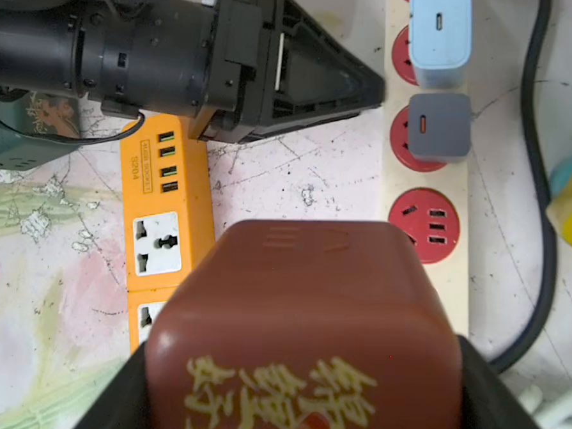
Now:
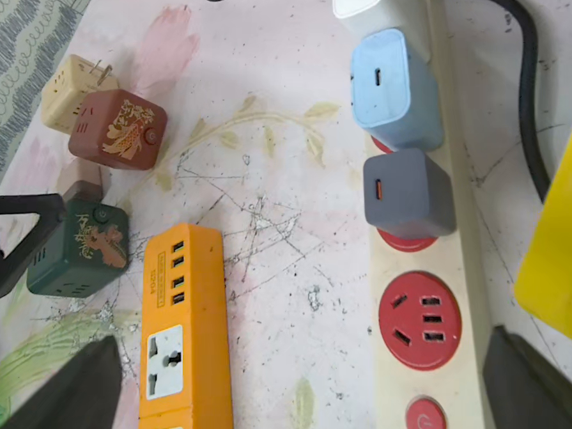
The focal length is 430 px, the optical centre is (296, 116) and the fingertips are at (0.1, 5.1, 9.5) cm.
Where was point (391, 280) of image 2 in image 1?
[402, 192]
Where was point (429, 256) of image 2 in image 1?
[438, 177]
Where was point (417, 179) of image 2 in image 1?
[462, 123]
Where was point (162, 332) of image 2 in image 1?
[152, 217]
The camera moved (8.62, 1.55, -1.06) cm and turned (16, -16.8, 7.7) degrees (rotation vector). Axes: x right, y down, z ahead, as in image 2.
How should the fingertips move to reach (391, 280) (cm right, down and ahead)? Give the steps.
In image 1: (402, 192)
Lens distortion: small
With the camera's turn undone = (402, 192) rotated by (-16, 16.8, -7.7) degrees = (592, 318)
Disparity in x = 592 - 391 = 201 px
Pixels from centre = 592 - 296 = 296 px
Depth = (focal length × move right - pixels from centre × move ahead) / disparity = (430 × 8.62 - 296 × (-1.06)) / 201 = (3706.6 - (-313.76)) / 201 = 4020.36 / 201 = 20.0 cm
Right of the camera ≈ 4.4 cm
Down from the camera ≈ 7.1 cm
From the fingertips = (right, down, depth) - fingertips = (4.4, 7.1, 20.0) - (0.1, 5.1, 9.5) = (4.3, 2.0, 10.5) cm
Between the fingers? no
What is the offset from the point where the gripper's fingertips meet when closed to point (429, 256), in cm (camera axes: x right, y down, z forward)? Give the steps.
In image 1: (438, 177)
Lens distortion: small
With the camera's turn undone = (438, 177) rotated by (-16, 16.8, -7.7) degrees = (638, 296)
Disparity in x = 638 - 429 = 209 px
Pixels from centre = 638 - 296 = 342 px
Depth = (focal length × move right - pixels from centre × move ahead) / disparity = (430 × 8.62 - 342 × (-1.06)) / 209 = (3706.6 - (-362.52)) / 209 = 4069.12 / 209 = 19.5 cm
Right of the camera ≈ 6.0 cm
Down from the camera ≈ 5.9 cm
From the fingertips = (right, down, depth) - fingertips = (6.0, 5.9, 19.5) - (0.1, 5.1, 9.5) = (5.9, 0.8, 10.0) cm
Between the fingers? no
